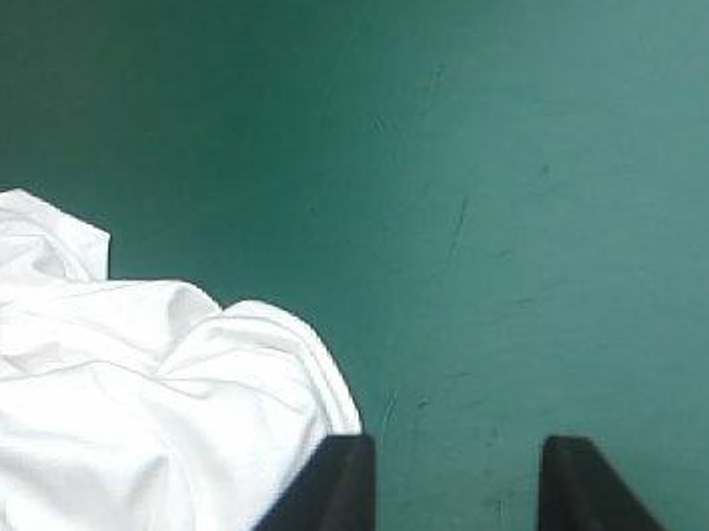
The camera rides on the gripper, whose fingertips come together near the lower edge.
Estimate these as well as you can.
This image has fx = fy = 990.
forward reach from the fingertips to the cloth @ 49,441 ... 242 mm.
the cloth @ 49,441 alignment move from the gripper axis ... Left: 160 mm; down: 141 mm.
